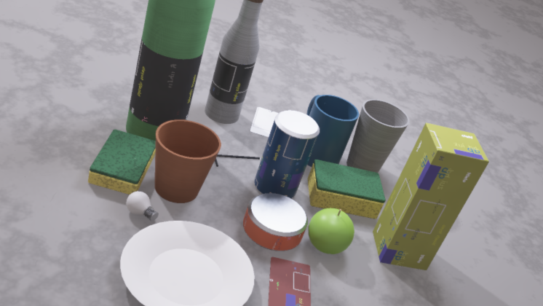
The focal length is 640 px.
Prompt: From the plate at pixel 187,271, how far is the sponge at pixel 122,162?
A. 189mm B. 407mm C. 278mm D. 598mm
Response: A

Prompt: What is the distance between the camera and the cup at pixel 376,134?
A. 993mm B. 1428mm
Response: A

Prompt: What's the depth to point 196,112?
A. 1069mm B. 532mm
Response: A

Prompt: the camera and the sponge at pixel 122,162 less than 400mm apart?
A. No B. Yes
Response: A

